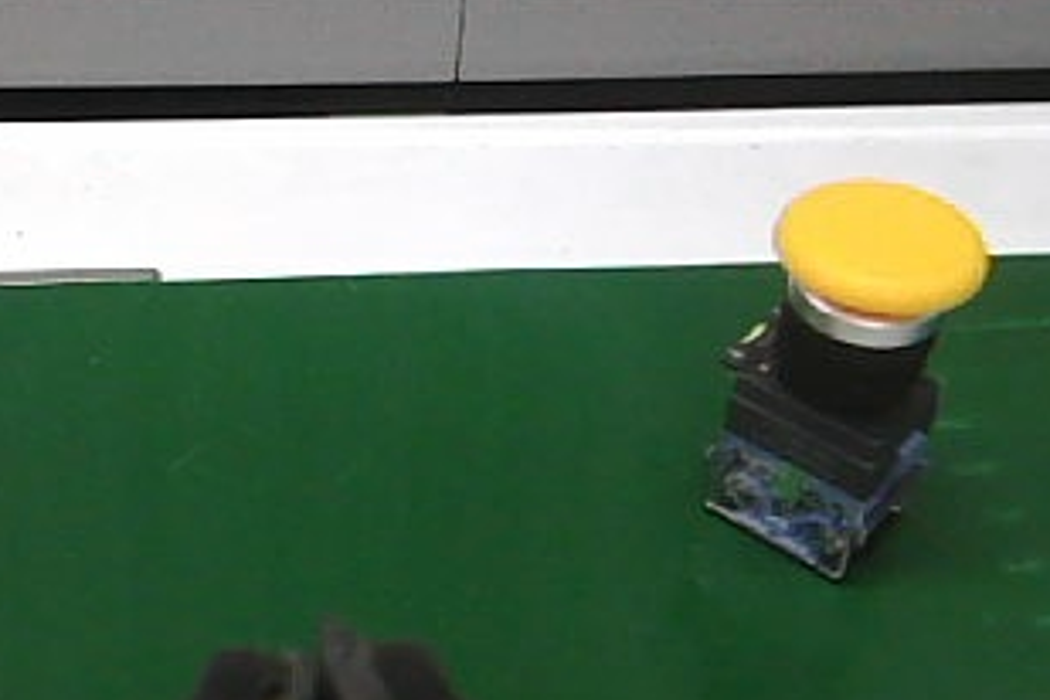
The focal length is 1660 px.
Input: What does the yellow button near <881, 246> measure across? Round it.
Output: 0.04 meters
